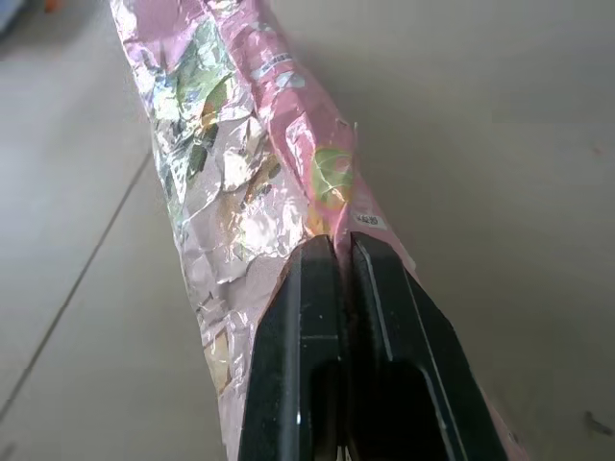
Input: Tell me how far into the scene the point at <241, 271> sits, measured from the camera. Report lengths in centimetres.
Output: Depth: 12.2 centimetres.
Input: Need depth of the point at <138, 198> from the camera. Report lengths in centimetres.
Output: The depth is 22.1 centimetres.
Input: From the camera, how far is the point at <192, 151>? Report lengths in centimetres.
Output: 14.8 centimetres or so.
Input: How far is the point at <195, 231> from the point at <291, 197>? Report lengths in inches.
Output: I'd say 1.7 inches.
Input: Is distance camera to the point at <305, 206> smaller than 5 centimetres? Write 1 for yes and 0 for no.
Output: 0
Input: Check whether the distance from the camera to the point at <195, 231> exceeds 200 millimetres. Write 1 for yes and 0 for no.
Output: 0
